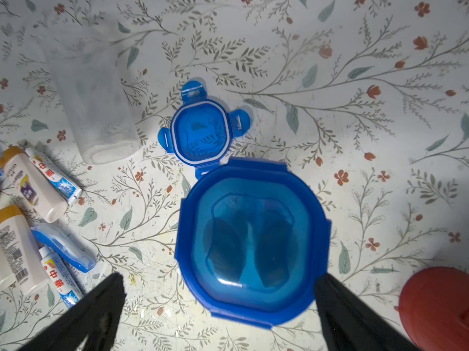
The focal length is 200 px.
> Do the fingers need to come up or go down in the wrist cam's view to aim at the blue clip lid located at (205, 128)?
up
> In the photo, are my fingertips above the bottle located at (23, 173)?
no
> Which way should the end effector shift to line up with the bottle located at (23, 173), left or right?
left
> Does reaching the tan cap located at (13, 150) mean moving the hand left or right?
left
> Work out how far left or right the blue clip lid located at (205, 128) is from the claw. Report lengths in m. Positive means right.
-0.027
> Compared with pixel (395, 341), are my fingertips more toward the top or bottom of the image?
top
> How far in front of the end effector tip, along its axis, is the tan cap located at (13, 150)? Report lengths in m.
0.207
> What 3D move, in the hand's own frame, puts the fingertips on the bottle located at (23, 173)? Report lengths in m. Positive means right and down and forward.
(-0.285, 0.038, 0.184)
